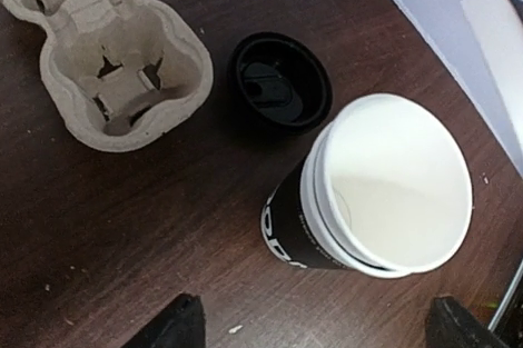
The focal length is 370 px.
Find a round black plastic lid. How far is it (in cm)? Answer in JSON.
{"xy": [278, 81], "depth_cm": 30.7}
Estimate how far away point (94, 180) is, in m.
0.216
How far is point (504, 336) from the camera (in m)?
0.304
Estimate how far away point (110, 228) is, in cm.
21.0
